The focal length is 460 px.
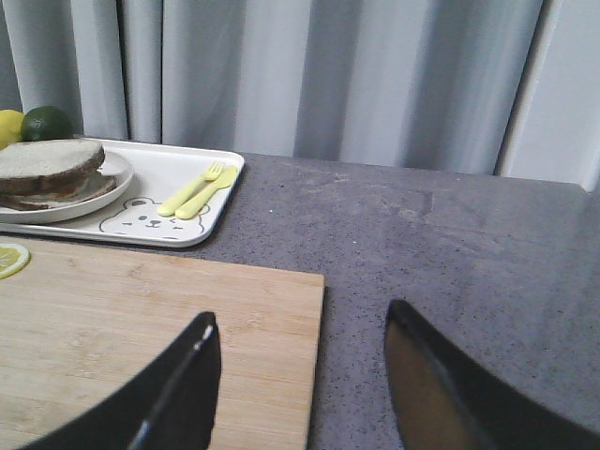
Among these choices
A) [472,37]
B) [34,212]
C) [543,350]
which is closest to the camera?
[543,350]

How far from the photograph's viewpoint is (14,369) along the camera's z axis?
31.8 cm

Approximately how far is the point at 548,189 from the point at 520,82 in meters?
0.164

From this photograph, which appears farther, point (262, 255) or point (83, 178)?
point (83, 178)

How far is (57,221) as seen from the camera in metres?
0.513

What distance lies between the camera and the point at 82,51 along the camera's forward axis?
715 mm

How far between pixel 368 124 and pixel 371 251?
294 millimetres

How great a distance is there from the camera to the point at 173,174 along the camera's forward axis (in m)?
0.648

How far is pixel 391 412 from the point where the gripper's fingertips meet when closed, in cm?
24.2

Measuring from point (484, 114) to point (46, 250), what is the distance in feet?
2.018

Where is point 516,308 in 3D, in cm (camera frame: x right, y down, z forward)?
(20.7, 8.9, 43.9)

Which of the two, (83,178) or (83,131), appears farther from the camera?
(83,131)

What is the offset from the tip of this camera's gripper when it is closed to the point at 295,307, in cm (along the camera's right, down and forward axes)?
(-0.4, 4.8, 27.5)

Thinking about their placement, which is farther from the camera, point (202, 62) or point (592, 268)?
point (202, 62)

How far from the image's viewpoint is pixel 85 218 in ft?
1.728

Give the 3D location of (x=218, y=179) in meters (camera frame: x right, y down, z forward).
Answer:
(-0.107, -0.048, 0.632)

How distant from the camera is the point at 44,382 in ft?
1.021

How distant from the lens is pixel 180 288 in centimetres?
40.7

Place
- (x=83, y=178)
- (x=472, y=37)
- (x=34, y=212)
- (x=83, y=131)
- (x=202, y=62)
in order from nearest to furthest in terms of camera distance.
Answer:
(x=34, y=212)
(x=83, y=178)
(x=472, y=37)
(x=202, y=62)
(x=83, y=131)

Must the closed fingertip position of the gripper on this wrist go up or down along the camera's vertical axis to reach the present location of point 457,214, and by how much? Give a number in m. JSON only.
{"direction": "up", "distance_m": 0.032}

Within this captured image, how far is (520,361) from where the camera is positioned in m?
0.378

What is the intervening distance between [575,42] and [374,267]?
43.5 centimetres

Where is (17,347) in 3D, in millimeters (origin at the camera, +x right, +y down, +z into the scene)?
(-202, 96, 336)

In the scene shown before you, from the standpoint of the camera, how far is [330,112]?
2.420 feet

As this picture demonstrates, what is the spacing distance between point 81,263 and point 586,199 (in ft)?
2.188

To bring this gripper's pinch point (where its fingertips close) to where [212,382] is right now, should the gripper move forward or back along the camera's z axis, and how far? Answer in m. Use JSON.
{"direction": "back", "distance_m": 0.017}

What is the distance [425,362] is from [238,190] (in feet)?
1.827
